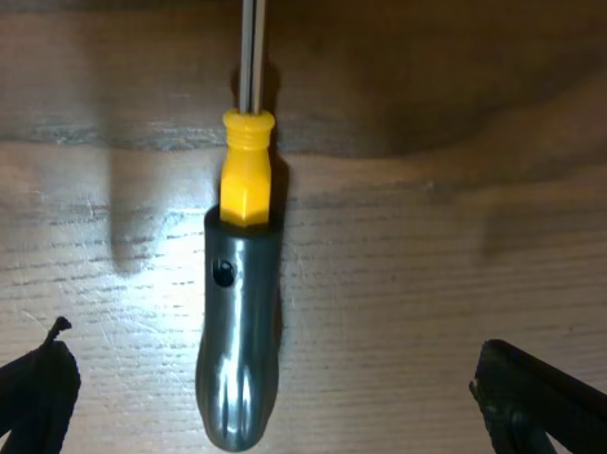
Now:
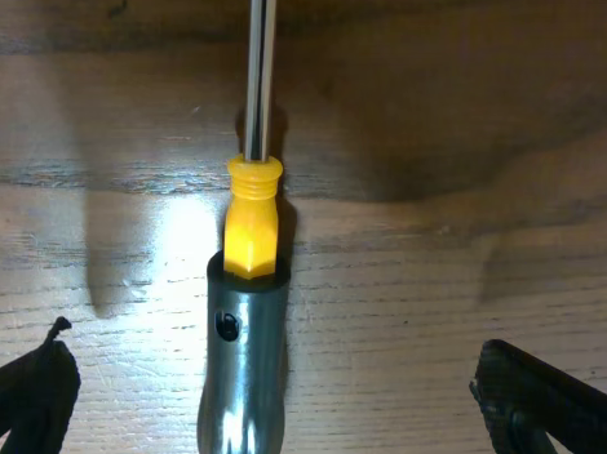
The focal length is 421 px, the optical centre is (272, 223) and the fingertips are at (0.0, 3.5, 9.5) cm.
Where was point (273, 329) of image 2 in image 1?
[267, 279]
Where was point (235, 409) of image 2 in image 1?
[231, 356]
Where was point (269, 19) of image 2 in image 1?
out of view
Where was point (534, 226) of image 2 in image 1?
[514, 183]
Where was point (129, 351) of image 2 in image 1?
[131, 307]
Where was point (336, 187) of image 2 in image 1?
[326, 144]
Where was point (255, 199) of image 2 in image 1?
[248, 149]
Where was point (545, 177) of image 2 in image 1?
[524, 134]
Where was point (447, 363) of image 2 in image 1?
[433, 319]
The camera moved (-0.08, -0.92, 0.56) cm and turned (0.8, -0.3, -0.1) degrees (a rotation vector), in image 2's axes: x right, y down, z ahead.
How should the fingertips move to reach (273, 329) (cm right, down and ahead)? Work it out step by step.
In image 1: (267, 279)
Lens distortion: small
With the camera's turn undone = (267, 279) rotated by (-0.8, 0.3, 0.1) degrees = (269, 285)
Shift in y = 285 - 329 = -44 px
Pixels from centre = 285 - 223 = 62 px
Depth = (focal length * move down - pixels from centre * move ahead) / shift = (421 * (-0.92) - 62 * 0.56) / (-44) = (-387.32 - 34.72) / (-44) = -422.04 / (-44) = 9.6 cm
Right of the camera = (x - centre x) * depth / focal length = (273 - 272) * 9.6 / 421 = 0.0 cm
Down from the camera = (y - centre y) * depth / focal length = (329 - 223) * 9.6 / 421 = 2.4 cm
From the fingertips = (right, down, depth) - fingertips = (0.0, 2.4, 9.6) - (0.0, 3.5, 9.5) = (0.0, -1.1, 0.1) cm
Between the fingers? maybe
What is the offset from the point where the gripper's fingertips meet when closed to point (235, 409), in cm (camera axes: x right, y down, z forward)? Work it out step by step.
In image 1: (231, 356)
Lens distortion: small
With the camera's turn undone = (231, 356) rotated by (-0.8, 0.3, 0.1) degrees = (233, 362)
Shift in y = 362 - 409 = -47 px
Pixels from centre = 362 - 223 = 139 px
Depth = (focal length * move down - pixels from centre * move ahead) / shift = (421 * (-0.92) - 139 * 0.56) / (-47) = (-387.32 - 77.84) / (-47) = -465.16 / (-47) = 9.9 cm
Right of the camera = (x - centre x) * depth / focal length = (235 - 272) * 9.9 / 421 = -0.9 cm
Down from the camera = (y - centre y) * depth / focal length = (409 - 223) * 9.9 / 421 = 4.4 cm
From the fingertips = (right, down, depth) - fingertips = (-0.9, 4.4, 9.9) - (0.0, 3.5, 9.5) = (-0.9, 0.9, 0.4) cm
Between the fingers? maybe
